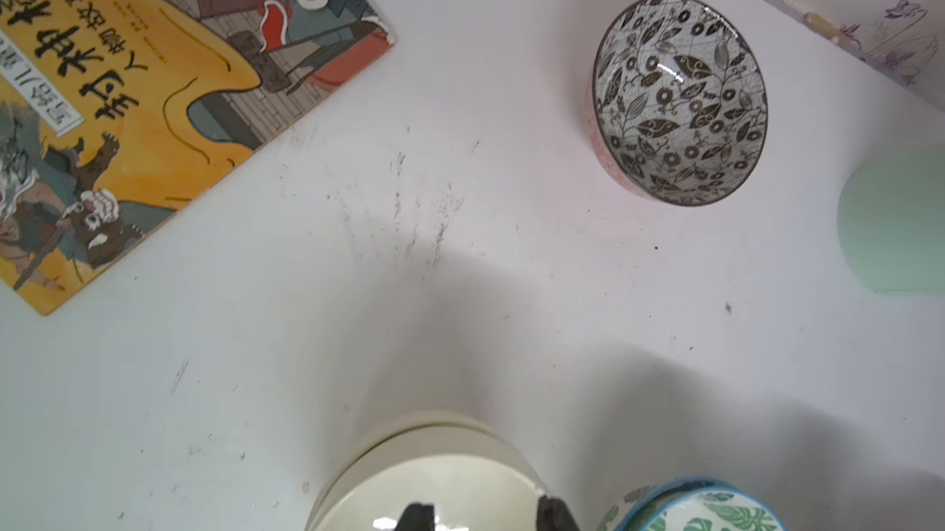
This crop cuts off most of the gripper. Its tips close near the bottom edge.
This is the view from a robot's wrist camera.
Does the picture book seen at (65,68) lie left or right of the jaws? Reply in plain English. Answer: With the gripper as reference, the picture book seen at (65,68) sits to the left.
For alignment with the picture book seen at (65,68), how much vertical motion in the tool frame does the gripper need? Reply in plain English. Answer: The vertical component of the picture book seen at (65,68)'s offset from the gripper axis, in the wrist image, is 7.0 centimetres up.
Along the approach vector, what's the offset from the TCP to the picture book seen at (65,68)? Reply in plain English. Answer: Projected onto the approach axis, the distance from the fingertips to the picture book seen at (65,68) comes to 17.8 centimetres.
